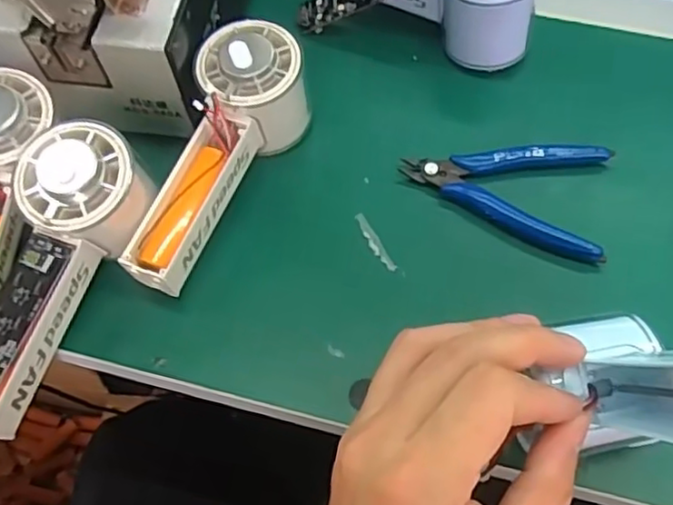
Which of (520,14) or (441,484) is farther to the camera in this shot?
(520,14)

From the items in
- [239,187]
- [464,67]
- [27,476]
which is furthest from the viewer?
[27,476]

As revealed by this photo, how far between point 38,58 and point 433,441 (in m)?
0.280

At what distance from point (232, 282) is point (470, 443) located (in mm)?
179

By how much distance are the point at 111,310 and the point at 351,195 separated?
5.60 inches

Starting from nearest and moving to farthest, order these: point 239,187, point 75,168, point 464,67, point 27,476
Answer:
point 75,168 < point 239,187 < point 464,67 < point 27,476

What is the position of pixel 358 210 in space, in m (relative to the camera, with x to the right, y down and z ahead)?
(0.013, -0.024, 0.372)

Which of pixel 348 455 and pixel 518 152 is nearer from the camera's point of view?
pixel 348 455

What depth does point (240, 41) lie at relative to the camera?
1.145 ft

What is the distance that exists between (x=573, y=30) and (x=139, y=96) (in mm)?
287

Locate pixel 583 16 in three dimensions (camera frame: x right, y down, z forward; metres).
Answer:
(0.169, -0.162, 0.441)

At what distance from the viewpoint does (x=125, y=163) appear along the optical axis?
1.056ft

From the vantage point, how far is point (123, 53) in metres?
0.337

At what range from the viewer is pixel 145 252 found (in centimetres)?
34.0

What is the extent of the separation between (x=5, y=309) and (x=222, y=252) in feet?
0.347

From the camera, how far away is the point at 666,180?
1.248ft

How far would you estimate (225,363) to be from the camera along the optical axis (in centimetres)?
35.4

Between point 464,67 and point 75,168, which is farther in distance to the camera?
point 464,67

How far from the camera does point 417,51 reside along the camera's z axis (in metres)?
0.430

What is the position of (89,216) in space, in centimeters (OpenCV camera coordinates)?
(-11.5, -1.7, 31.5)

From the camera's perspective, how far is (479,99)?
41.2cm

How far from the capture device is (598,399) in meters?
0.261

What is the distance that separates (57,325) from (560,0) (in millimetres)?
373
